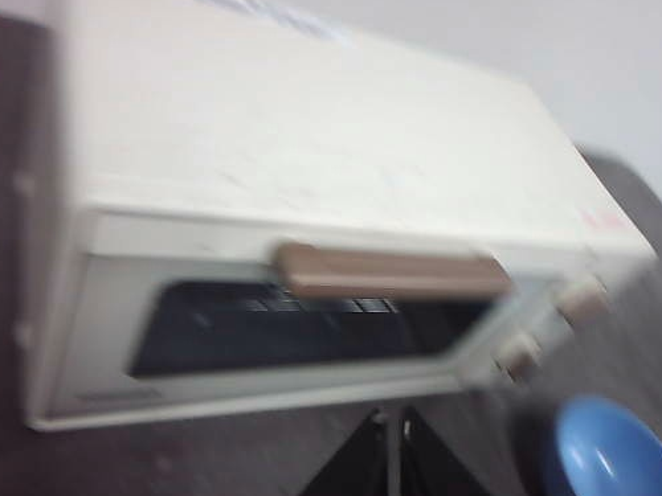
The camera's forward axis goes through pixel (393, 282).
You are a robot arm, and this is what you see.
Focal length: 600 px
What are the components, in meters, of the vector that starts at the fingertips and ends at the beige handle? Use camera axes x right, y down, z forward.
(-0.036, -0.034, 0.143)
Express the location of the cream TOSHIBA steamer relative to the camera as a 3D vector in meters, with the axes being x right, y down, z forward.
(-0.047, -0.032, 0.265)
